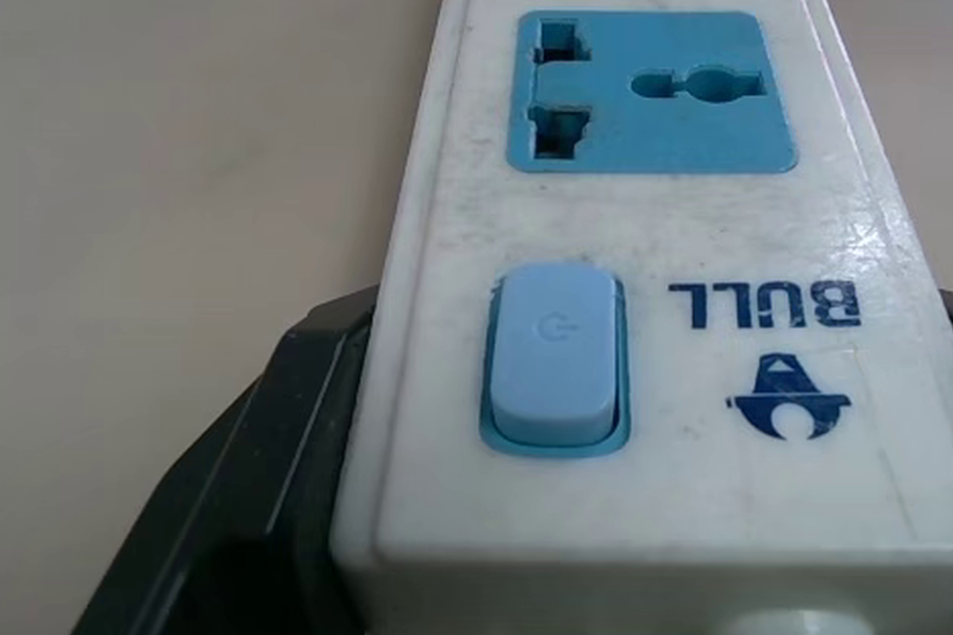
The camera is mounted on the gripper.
Counting pixel columns from the left edge, does the power strip come before the middle column?
no

In a left-to-right scan of the image, is the power strip met after or before the midpoint?
after

